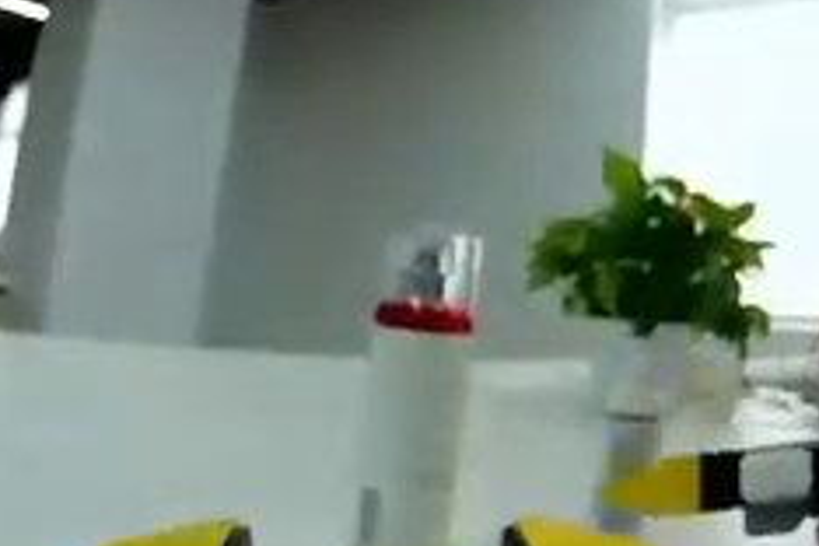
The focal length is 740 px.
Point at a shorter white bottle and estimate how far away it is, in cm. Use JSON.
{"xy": [418, 334], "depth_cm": 32.1}
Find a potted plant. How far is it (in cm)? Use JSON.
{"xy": [659, 257], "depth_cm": 95.9}
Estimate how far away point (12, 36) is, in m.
4.33
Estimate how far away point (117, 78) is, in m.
2.79
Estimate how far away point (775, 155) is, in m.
2.10
